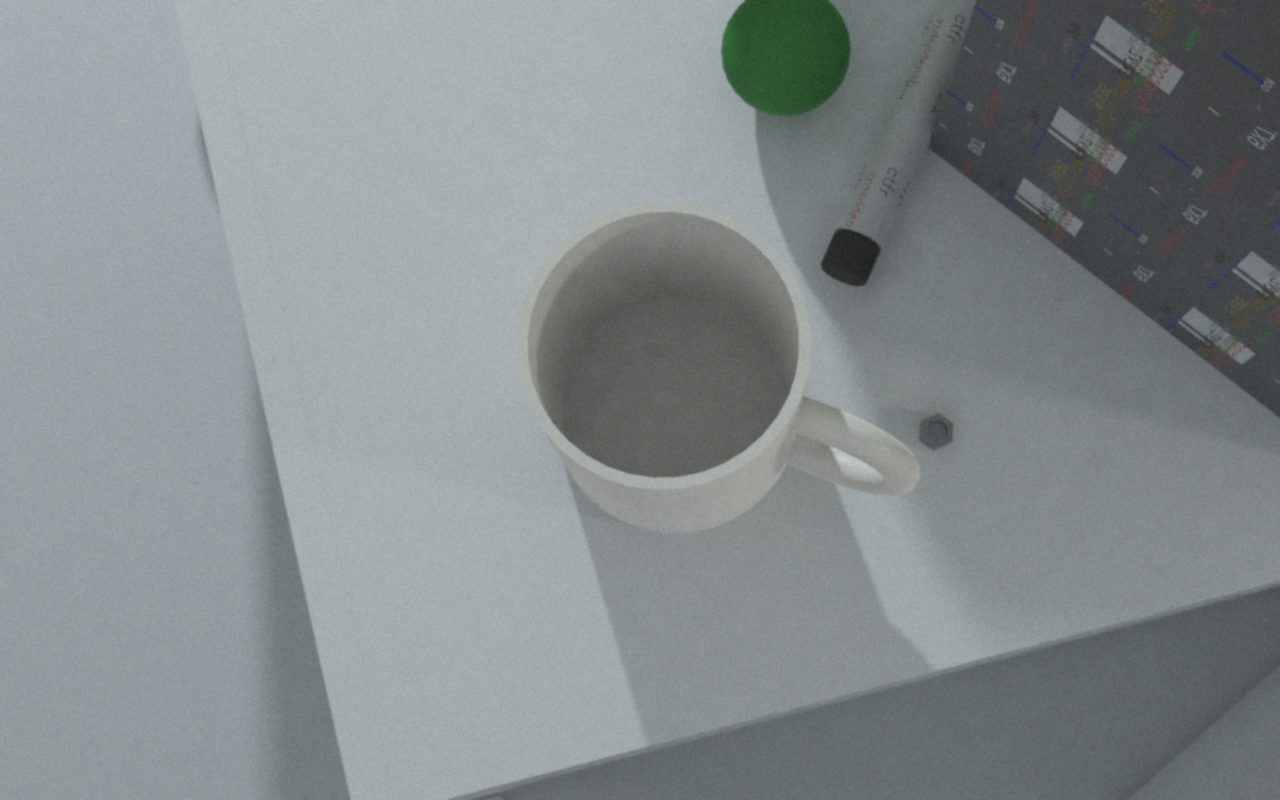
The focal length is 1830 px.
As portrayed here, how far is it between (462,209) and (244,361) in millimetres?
322

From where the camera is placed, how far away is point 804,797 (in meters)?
0.821

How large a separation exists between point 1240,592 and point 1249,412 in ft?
0.482

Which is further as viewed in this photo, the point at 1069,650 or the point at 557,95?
the point at 1069,650

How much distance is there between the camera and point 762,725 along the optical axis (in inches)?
32.61

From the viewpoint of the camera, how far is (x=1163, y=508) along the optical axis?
0.552 meters

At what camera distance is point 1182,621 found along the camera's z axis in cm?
82.7

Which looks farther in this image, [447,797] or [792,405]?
[447,797]

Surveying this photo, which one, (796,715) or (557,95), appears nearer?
(557,95)

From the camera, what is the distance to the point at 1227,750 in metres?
0.742

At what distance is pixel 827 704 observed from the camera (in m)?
0.816

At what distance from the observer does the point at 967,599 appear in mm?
550

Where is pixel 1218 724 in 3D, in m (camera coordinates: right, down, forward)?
(0.254, 0.143, 0.805)

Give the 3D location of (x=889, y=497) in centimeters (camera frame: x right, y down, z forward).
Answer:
(7.6, 3.0, 55.7)

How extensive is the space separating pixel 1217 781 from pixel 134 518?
0.494 m

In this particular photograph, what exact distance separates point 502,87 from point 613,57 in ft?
0.121

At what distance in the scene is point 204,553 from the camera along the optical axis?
2.809 ft

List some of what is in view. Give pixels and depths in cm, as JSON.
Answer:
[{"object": "nut", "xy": [940, 421], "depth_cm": 55.6}]
